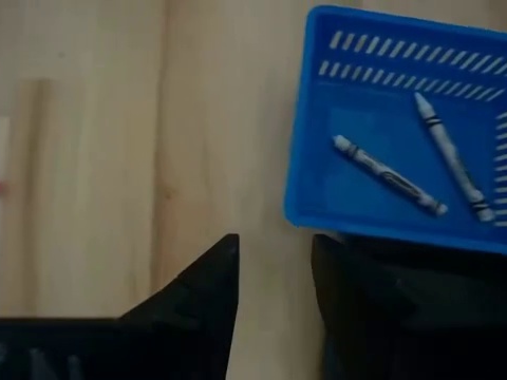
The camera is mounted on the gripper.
Q: Which half of the photo would you search to find the blue tray at [500, 80], right or left?
A: Right
Q: If a marble started at the silver-grey crayon at [392, 178] and rolled straight toward the left edge of the photo, would it cross the photo's centre line?
A: Yes
Q: Of the two sideways gaps around the silver-grey crayon at [392, 178], is the gap to the left border the smaller one?
A: No
Q: To reach the blue tray at [500, 80] from the image centre, should the gripper move away from or towards the image's right edge?
A: Towards
